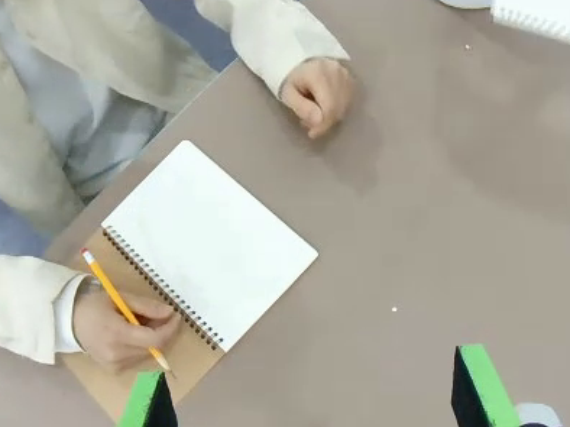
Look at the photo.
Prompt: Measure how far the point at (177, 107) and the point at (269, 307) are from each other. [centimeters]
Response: about 32.4 cm

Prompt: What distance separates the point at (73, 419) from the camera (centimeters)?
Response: about 51.5 cm

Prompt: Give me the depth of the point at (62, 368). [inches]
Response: about 21.0 in

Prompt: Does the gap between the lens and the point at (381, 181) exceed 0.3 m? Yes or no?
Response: yes

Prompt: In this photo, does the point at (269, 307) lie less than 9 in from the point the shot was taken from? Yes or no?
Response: no

